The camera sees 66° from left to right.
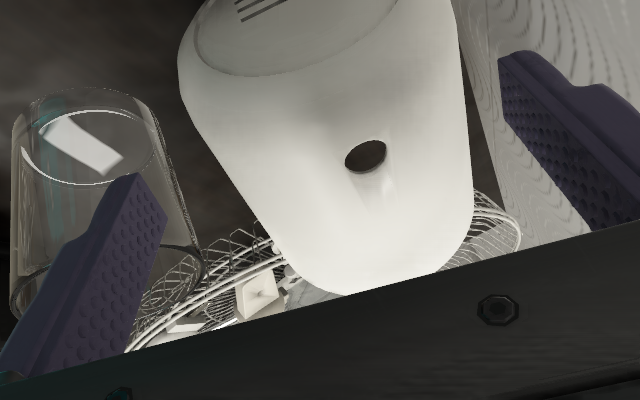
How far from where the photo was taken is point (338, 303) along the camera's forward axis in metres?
0.067

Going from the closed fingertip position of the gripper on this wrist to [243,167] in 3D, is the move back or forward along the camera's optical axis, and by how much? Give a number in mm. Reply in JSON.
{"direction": "forward", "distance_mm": 24}

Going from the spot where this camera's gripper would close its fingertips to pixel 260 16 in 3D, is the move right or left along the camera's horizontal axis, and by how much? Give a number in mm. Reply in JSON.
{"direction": "left", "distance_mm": 20}

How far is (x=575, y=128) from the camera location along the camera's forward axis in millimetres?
102

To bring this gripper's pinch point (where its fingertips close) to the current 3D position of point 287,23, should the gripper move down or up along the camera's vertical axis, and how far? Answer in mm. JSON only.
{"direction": "up", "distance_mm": 41}

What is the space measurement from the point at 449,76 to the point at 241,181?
0.085m

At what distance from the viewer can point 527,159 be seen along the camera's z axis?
75.6 cm

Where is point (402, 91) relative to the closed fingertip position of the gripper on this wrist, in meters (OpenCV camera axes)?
(0.026, -0.017, 0.001)

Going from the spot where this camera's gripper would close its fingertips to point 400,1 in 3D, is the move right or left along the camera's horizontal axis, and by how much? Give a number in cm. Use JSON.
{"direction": "right", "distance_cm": 2.6}

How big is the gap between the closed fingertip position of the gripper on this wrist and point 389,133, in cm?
2.5

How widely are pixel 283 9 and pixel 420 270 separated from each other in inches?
5.09

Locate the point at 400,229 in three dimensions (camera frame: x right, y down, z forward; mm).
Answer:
(33, 12, 199)

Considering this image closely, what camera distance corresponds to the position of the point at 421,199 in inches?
7.57

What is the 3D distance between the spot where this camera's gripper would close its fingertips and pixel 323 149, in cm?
0.6

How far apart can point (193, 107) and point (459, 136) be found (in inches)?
4.02

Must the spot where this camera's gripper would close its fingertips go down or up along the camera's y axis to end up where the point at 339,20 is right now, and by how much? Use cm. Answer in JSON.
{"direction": "up", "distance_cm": 4.0}

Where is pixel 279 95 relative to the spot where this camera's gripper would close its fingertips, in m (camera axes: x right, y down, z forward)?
(-0.012, -0.015, -0.001)

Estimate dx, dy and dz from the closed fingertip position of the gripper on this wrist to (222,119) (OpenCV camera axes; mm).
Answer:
(-31, -9, 10)

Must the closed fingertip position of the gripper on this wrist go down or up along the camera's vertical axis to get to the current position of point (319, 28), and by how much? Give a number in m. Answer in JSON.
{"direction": "up", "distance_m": 0.038}

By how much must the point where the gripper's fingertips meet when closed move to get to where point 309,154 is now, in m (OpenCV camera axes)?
(-0.003, 0.002, 0.007)
